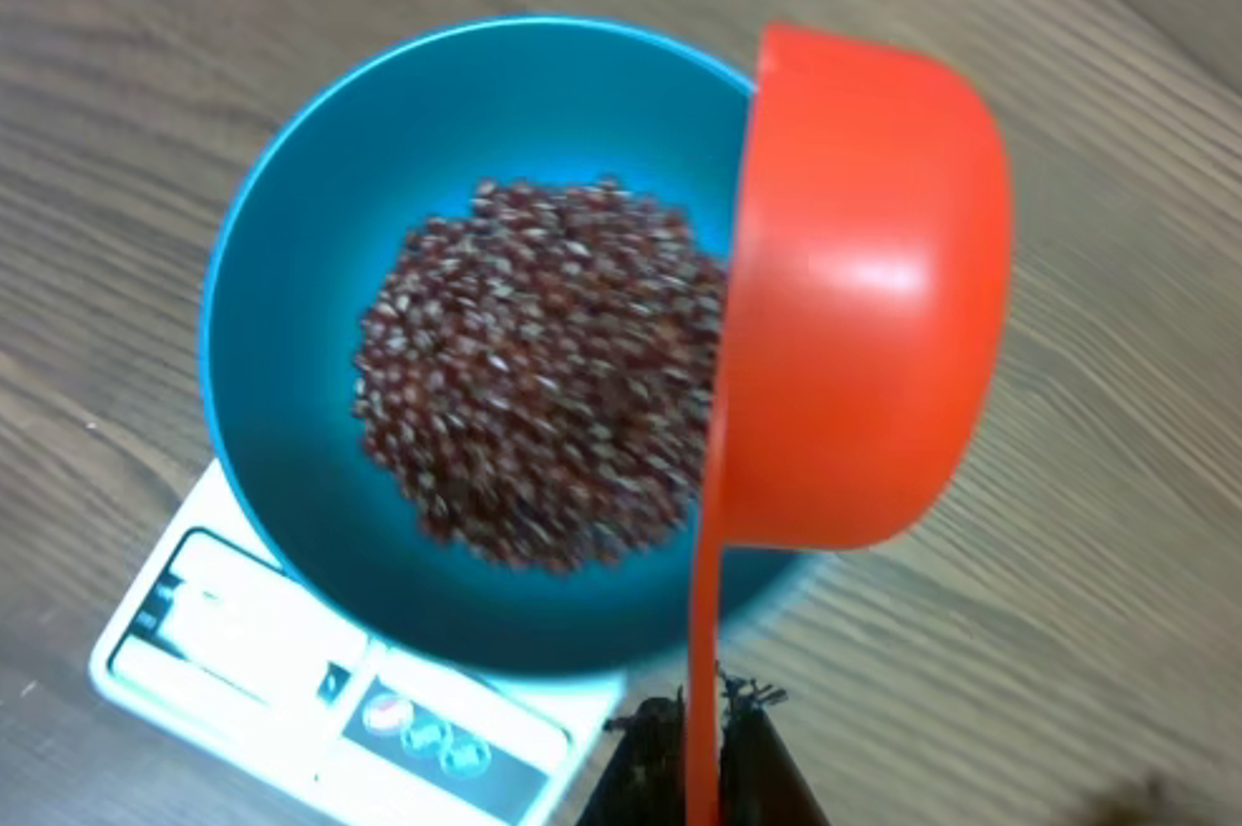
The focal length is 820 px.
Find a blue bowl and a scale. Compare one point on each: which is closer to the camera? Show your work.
Blue bowl: at (558, 99), depth ≈ 23.0 cm
Scale: at (434, 751), depth ≈ 26.7 cm
Compare the depths: 23.0 < 26.7
Closer: blue bowl
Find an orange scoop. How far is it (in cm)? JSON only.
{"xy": [875, 217], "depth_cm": 9.4}
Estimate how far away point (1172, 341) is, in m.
0.343
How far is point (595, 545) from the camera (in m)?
0.254
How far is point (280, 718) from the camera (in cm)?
26.2
